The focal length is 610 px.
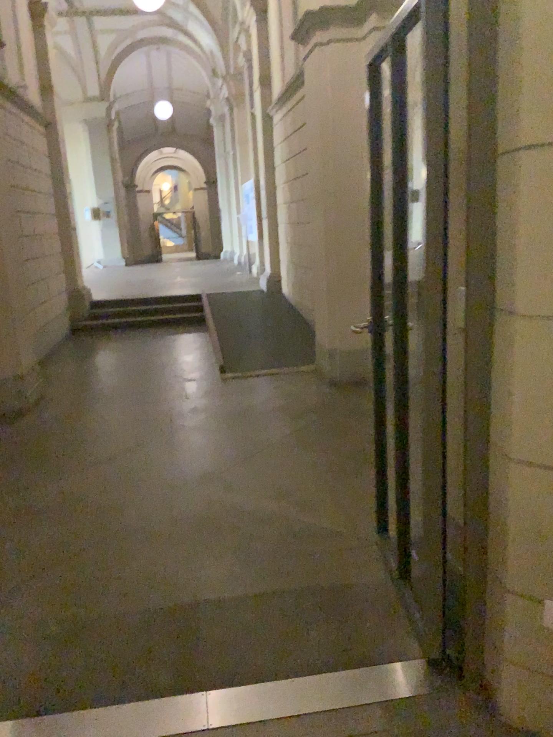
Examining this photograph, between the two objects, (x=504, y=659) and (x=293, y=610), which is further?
(x=293, y=610)

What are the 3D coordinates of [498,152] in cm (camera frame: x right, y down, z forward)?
(57, -53, 158)

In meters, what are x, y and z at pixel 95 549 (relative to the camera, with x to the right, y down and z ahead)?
(-0.85, 0.89, 2.89)

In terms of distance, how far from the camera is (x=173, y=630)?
2.29 metres

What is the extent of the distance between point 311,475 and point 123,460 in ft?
4.08

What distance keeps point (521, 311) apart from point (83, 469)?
305 centimetres

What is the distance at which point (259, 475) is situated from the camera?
145 inches

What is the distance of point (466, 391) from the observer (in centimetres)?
223

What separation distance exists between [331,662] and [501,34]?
6.44 feet

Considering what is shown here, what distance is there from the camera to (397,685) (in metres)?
1.98

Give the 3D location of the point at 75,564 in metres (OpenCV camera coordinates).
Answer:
(-0.91, 0.92, 2.77)

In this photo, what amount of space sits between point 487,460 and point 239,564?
4.36 ft

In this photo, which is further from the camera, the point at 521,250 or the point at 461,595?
the point at 461,595

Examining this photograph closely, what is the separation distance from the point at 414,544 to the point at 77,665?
4.78 feet

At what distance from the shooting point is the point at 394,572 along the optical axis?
2.54 metres

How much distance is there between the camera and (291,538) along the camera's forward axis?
9.55 ft

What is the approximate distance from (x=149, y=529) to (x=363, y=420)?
2.00m

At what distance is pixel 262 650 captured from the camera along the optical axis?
7.10 ft

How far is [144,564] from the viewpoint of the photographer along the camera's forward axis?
9.00 ft

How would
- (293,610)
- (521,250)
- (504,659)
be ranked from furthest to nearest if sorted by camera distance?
(293,610)
(504,659)
(521,250)

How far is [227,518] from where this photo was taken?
3148mm

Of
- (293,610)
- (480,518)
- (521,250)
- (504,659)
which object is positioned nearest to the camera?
(521,250)
